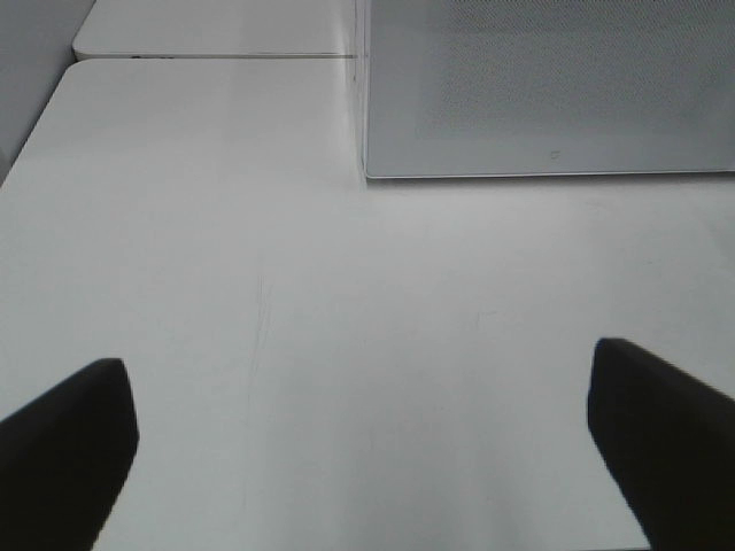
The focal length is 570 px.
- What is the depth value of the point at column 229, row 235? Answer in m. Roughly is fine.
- 0.49 m
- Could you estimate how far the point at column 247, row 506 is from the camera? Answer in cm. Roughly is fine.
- 34 cm
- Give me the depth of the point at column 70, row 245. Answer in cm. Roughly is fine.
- 48 cm
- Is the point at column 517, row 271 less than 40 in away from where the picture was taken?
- Yep
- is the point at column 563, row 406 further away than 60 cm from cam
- Nope
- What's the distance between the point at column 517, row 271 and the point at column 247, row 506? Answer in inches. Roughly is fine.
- 11 in
